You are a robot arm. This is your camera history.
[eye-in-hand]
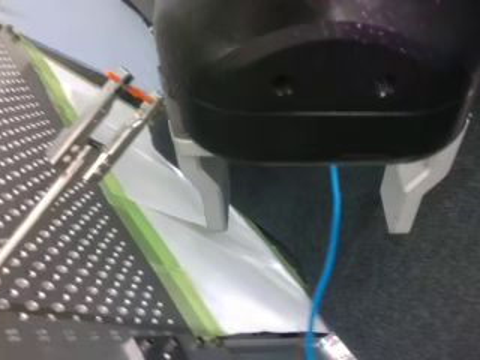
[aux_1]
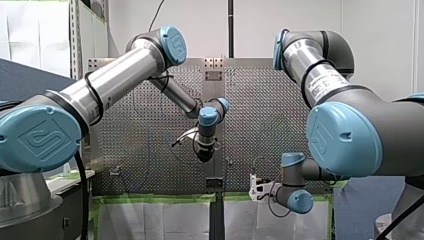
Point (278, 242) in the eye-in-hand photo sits 94 cm from the camera.
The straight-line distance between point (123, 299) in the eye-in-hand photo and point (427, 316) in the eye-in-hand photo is 45 cm.
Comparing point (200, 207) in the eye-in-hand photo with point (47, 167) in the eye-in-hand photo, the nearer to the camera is point (47, 167) in the eye-in-hand photo.
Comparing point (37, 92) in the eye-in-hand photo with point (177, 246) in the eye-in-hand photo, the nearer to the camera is point (177, 246) in the eye-in-hand photo.
